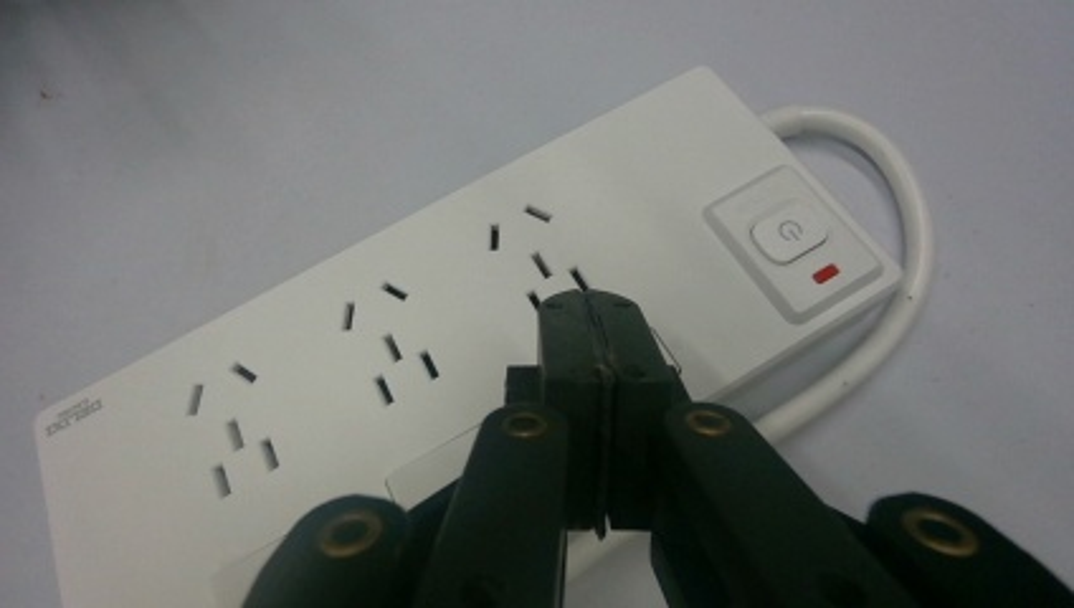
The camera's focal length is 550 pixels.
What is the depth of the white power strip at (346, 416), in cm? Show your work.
True size ≈ 21.0 cm
Edges: (60, 565), (812, 177)
Apparent size = √((812 − 60)² + (565 − 177)²) = 846 px
Distance from the camera = focal length × true size ÷ apparent size = 550 × 21.0 ÷ 846 = 13.7 cm
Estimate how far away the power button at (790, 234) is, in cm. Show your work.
True size ≈ 1.3 cm
Edges: (776, 213), (804, 255)
Apparent size = √((804 − 776)² + (255 − 213)²) = 50 px
Distance from the camera = focal length × true size ÷ apparent size = 550 × 1.3 ÷ 50 = 14.3 cm
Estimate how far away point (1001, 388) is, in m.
0.146
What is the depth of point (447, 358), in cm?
13.9
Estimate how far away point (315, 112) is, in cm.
20.7
